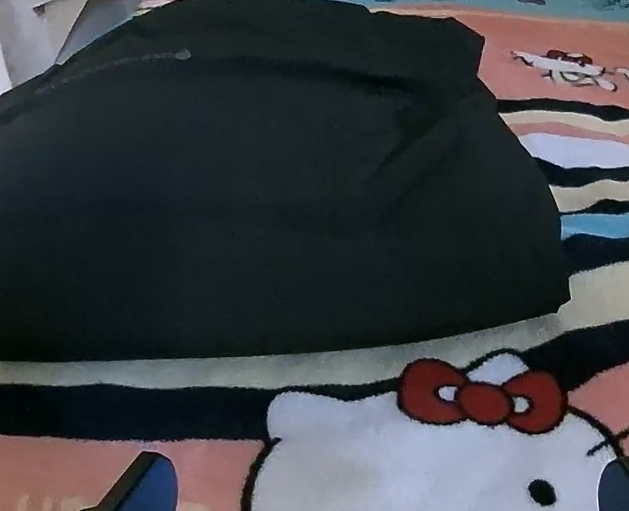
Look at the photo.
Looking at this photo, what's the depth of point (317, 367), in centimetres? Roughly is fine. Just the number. 24
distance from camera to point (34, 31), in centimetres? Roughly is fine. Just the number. 130
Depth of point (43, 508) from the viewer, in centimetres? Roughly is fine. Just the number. 18
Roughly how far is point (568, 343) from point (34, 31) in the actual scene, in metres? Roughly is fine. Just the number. 1.68
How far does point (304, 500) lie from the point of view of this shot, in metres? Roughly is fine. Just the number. 0.17
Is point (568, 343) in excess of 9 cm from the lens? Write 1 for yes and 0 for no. 1
